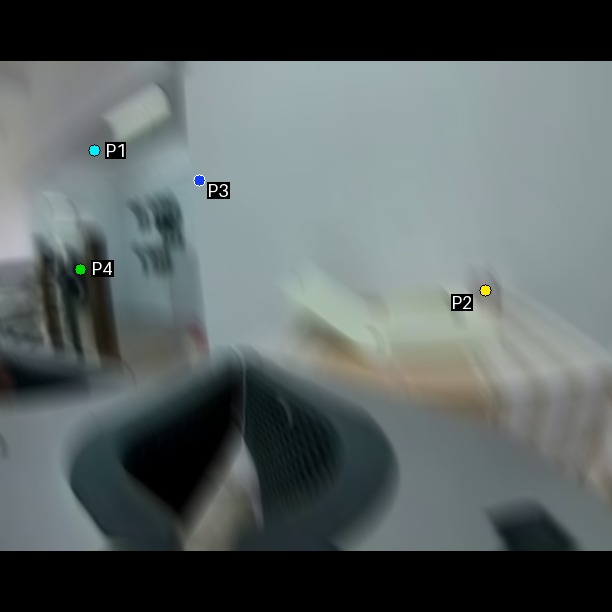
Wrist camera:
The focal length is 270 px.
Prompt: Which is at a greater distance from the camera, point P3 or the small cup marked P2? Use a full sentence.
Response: Comparing the small cup marked P2 and point P3, the more distant object is point P3.

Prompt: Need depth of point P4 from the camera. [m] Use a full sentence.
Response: Relative to the camera, point P4 sits at a depth of 1.62 m.

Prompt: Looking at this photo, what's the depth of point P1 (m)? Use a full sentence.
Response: The z-distance from the camera to point P1 is 3.17 m.

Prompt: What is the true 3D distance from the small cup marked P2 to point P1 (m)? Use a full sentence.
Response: The straight-line distance between the small cup marked P2 and point P1 is 5.43 m.

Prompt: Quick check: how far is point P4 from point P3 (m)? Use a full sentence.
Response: Point P4 and point P3 are 1.35 m apart.

